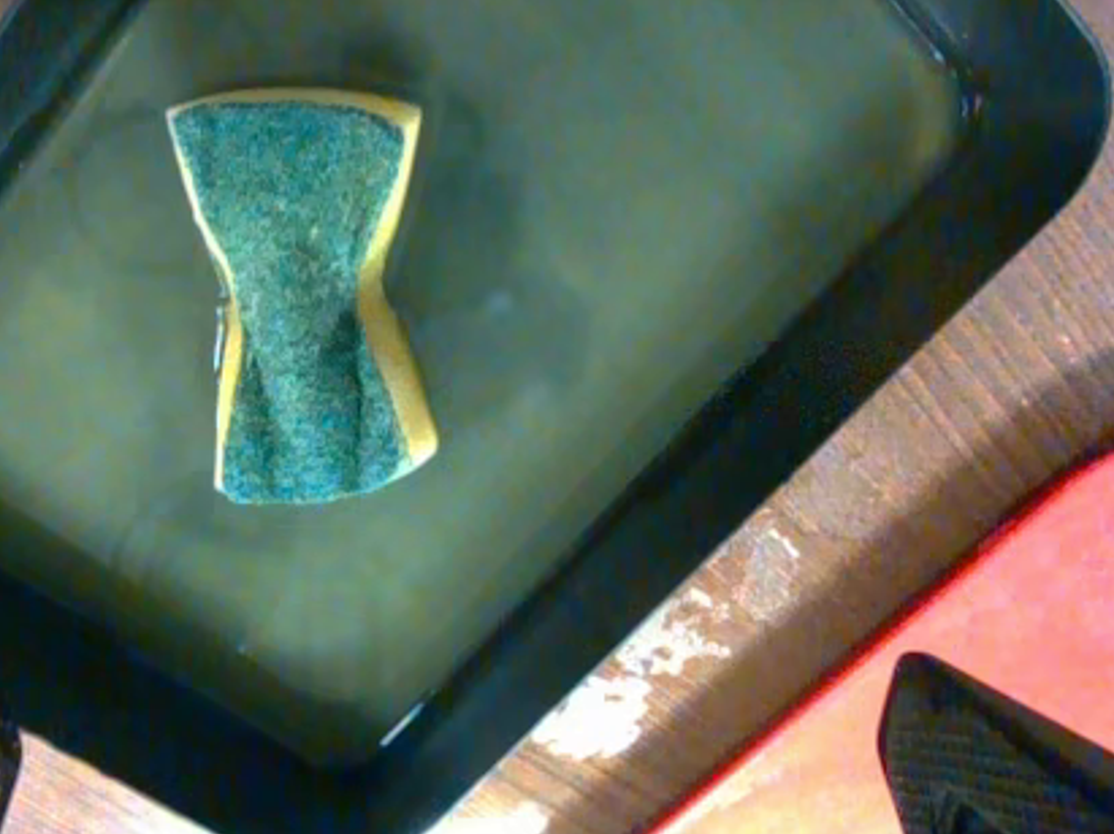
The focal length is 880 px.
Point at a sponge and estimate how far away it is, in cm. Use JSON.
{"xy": [294, 155], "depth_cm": 18.0}
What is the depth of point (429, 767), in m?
0.243
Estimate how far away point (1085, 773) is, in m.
0.067
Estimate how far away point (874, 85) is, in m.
0.214
